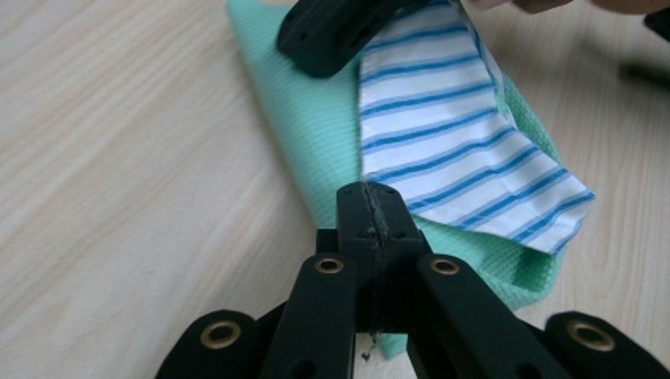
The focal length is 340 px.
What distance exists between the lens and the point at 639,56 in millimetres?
236

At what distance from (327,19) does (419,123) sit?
0.052 metres

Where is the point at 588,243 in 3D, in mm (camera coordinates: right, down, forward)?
(123, 26, 165)

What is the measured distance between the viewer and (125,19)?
0.174 m

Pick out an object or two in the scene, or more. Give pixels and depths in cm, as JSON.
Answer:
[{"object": "mint-green cloth", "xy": [307, 128], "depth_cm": 13.5}]

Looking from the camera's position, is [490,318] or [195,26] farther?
[195,26]

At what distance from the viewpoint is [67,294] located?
11.9 cm

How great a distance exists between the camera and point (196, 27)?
180mm

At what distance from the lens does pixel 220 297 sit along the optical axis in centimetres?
12.7

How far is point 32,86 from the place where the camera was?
0.150m

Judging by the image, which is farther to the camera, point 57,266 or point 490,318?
point 57,266

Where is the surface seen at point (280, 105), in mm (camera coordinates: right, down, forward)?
(-23, -35, 141)

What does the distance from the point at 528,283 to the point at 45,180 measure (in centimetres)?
19.2

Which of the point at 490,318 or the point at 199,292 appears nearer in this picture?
the point at 490,318

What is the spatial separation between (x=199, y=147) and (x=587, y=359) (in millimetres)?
146

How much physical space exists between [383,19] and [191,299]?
0.402 feet

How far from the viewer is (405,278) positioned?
0.253ft

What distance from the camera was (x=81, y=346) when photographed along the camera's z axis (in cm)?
11.4
